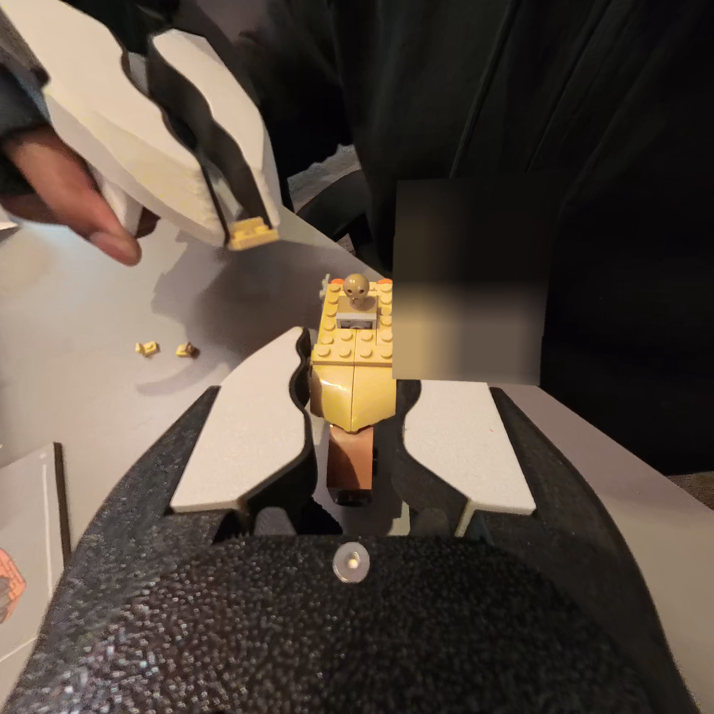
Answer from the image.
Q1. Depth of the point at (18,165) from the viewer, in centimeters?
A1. 10.5 cm

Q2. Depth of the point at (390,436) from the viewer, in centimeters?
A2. 17.1 cm

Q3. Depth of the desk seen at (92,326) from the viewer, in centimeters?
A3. 23.1 cm

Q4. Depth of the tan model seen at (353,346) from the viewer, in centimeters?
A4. 11.7 cm

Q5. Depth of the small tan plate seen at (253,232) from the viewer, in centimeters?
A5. 10.7 cm

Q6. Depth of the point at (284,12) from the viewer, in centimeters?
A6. 23.2 cm

